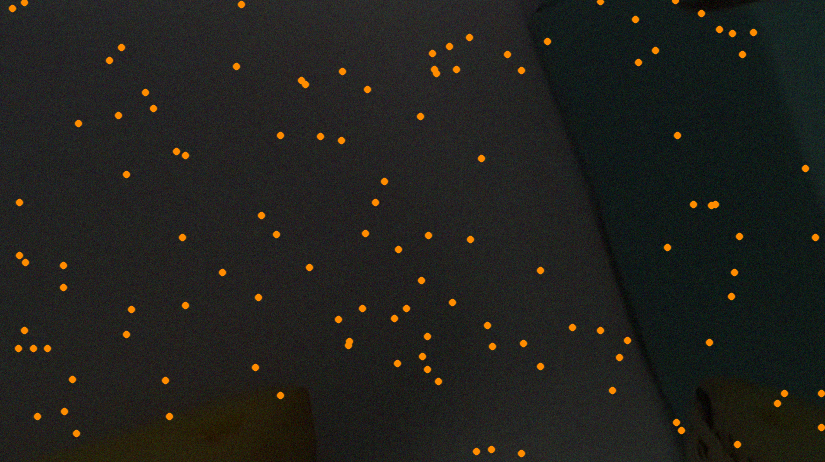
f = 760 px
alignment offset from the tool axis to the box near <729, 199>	Right: 1.1 inches and up: 0.9 inches
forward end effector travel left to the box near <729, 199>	0.6 inches
